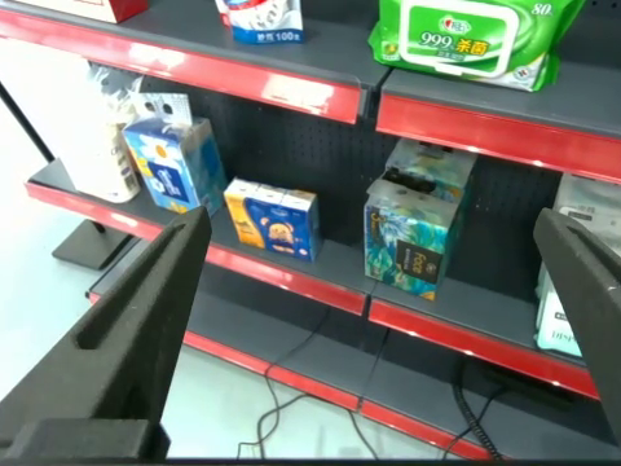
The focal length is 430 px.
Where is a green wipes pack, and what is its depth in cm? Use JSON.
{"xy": [483, 40], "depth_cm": 41.7}
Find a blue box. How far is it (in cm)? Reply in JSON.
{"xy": [176, 154], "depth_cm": 73.2}
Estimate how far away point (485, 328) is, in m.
0.69
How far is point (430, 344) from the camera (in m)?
1.04
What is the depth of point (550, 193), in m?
0.80
